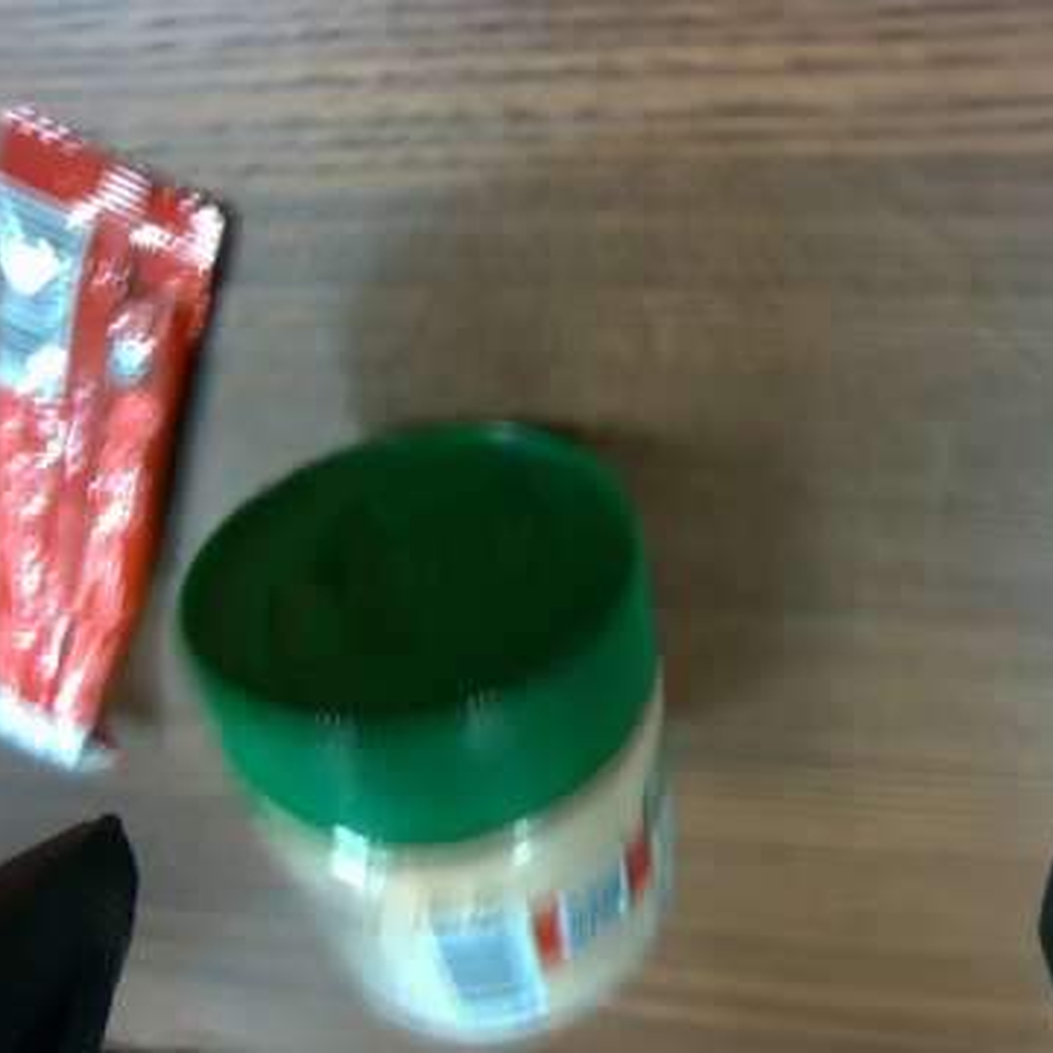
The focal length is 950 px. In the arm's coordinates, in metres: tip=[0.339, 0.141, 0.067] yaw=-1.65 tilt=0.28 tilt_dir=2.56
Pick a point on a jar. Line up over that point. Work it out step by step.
Jar: at (416, 627)
Spot straight below the gripper: (623, 638)
Offset right in the picture ≈ -0.026 m
Offset up in the picture ≈ 0.001 m
Picture right, in the arm's axes = (cos(yaw), sin(yaw)) = (cos(-1.65), sin(-1.65)) = (-0.079, -0.997)
Picture up, in the arm's axes = (-sin(yaw), cos(yaw)) = (0.997, -0.079)
Move = offset right × picture right + offset up × picture up = -0.026 × (-0.079, -0.997) + 0.001 × (0.997, -0.079) = (0.003, 0.026) m
Target = tip + move = (0.339, 0.141) + (0.003, 0.026) = (0.342, 0.167) m
Length of the move = √(0.003² + 0.026²) = 0.026 m
Lined up to begin with (within 0.02 m)? 0.026 ≥ 0.02, so no
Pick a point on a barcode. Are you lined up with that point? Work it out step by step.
Barcode: at (489, 960)
Spot straight below the gripper: (623, 638)
Offset right in the picture ≈ -0.016 m
Offset up in the picture ≈ -0.044 m
Picture right, in the arm's axes = (cos(yaw), sin(yaw)) = (cos(-1.65), sin(-1.65)) = (-0.079, -0.997)
Picture up, in the arm's axes = (-sin(yaw), cos(yaw)) = (0.997, -0.079)
Move = offset right × picture right + offset up × picture up = -0.016 × (-0.079, -0.997) + (-0.044) × (0.997, -0.079) = (-0.043, 0.019) m
Target = tip + move = (0.339, 0.141) + (-0.043, 0.019) = (0.296, 0.160) m
Length of the move = √((-0.043)² + 0.019²) = 0.047 m
Lined up (within 0.02 m)? 0.047 ≥ 0.02, so no
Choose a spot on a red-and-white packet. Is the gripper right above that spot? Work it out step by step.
Red-and-white packet: at (106, 235)
Spot straight below the gripper: (623, 638)
Offset right in the picture ≈ -0.084 m
Offset up in the picture ≈ 0.032 m
Picture right, in the arm's axes = (cos(yaw), sin(yaw)) = (cos(-1.65), sin(-1.65)) = (-0.079, -0.997)
Picture up, in the arm's axes = (-sin(yaw), cos(yaw)) = (0.997, -0.079)
Move = offset right × picture right + offset up × picture up = -0.084 × (-0.079, -0.997) + 0.032 × (0.997, -0.079) = (0.039, 0.081) m
Target = tip + move = (0.339, 0.141) + (0.039, 0.081) = (0.378, 0.222) m
Length of the move = √(0.039² + 0.081²) = 0.090 m
Lined up (within 0.02 m)? 0.090 ≥ 0.02, so no
